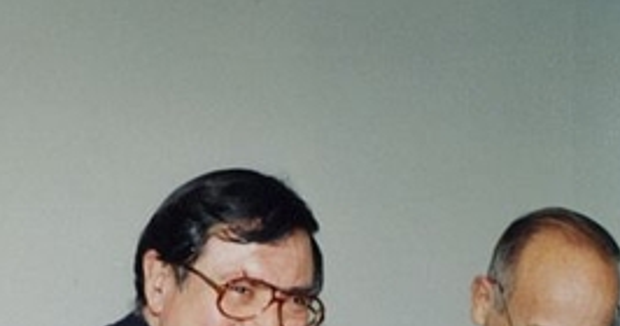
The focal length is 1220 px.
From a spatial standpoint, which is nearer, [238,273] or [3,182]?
[238,273]

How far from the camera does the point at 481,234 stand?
3.03 metres

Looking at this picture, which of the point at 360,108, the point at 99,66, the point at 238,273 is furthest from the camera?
the point at 360,108

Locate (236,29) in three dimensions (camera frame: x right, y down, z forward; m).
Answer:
(-0.15, -0.28, 2.58)

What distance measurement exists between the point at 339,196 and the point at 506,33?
0.67 m

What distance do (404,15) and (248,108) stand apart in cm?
52

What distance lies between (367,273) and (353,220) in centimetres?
13

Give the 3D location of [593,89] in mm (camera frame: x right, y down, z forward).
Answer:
(715, -184, 3110)

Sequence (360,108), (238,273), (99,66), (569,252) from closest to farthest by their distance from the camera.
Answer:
1. (238,273)
2. (569,252)
3. (99,66)
4. (360,108)

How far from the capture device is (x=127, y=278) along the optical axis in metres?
2.39

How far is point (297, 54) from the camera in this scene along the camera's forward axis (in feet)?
8.81

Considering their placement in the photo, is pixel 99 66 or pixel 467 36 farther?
pixel 467 36

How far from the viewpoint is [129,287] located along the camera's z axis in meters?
2.40

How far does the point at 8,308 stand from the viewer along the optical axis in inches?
87.8

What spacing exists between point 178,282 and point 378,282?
1.21 meters

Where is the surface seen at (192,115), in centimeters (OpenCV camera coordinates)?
(-24, -10, 250)

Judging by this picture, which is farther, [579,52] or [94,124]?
[579,52]

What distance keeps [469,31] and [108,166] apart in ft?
3.52

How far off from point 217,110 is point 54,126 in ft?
1.24

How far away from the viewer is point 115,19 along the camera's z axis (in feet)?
7.84

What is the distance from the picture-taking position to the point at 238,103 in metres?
2.58

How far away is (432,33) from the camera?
295cm

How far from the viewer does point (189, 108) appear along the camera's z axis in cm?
249
